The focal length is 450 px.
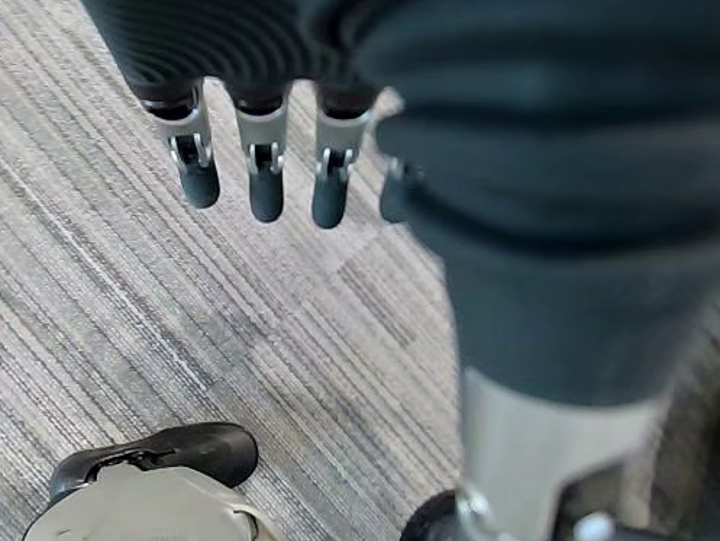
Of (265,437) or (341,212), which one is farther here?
(265,437)

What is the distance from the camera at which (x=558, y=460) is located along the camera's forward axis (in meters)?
0.089

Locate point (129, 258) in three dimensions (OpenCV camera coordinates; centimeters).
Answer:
(-22.0, -1.1, 42.3)

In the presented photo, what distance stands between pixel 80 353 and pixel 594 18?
460mm

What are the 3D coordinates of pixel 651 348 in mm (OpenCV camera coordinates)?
(40, 11, 65)

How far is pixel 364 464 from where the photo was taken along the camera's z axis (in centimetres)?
45.0

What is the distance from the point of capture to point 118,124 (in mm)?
443

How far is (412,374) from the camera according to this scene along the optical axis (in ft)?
1.585

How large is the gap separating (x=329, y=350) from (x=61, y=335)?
0.249 meters

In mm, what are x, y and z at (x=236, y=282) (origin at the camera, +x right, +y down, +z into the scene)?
(-124, 12, 448)

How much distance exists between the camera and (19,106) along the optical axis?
0.418 m

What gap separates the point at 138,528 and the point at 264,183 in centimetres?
14.5

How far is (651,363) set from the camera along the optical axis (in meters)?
0.068

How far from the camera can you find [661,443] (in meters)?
0.547

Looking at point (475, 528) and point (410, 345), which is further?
point (410, 345)

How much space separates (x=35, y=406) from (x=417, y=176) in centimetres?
45.2

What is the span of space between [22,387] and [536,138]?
473 millimetres

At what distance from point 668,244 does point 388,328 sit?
45.1 centimetres

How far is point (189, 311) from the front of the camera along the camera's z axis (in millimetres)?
430

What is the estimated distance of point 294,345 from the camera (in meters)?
0.453

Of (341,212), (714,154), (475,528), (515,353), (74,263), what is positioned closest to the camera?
(714,154)

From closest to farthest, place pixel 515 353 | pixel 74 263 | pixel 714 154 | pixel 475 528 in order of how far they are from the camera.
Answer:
pixel 714 154, pixel 515 353, pixel 475 528, pixel 74 263

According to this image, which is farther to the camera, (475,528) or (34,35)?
(34,35)
